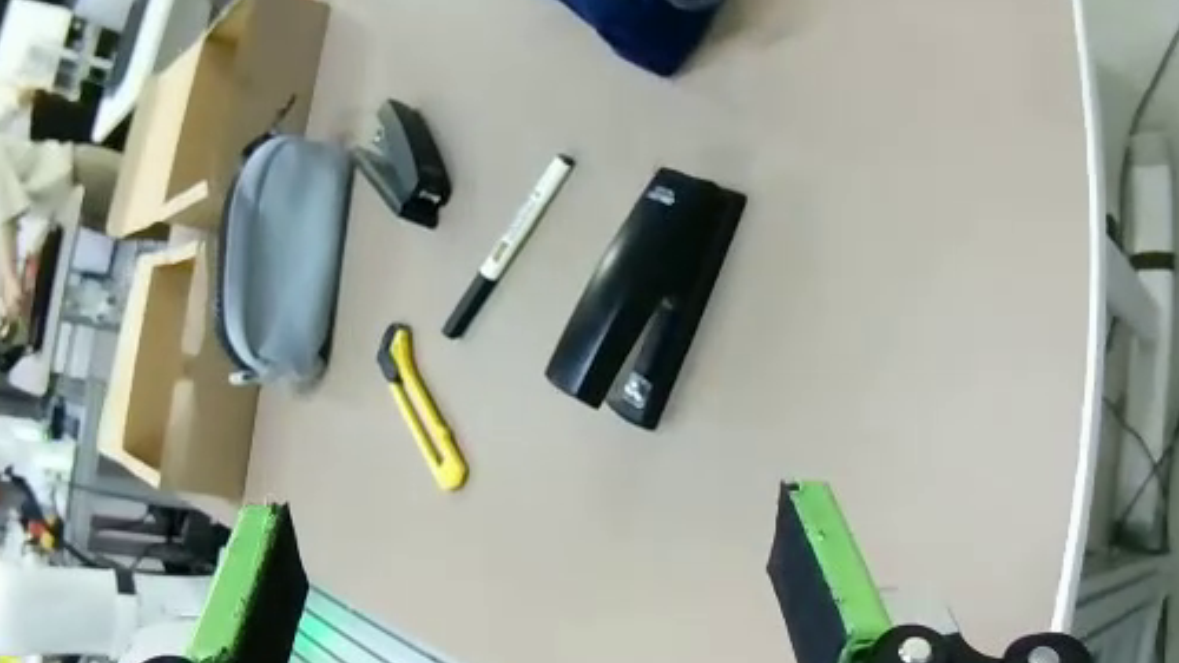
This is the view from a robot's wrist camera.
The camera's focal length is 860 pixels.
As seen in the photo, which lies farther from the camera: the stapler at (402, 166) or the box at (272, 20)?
box
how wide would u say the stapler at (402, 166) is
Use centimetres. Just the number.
5.4
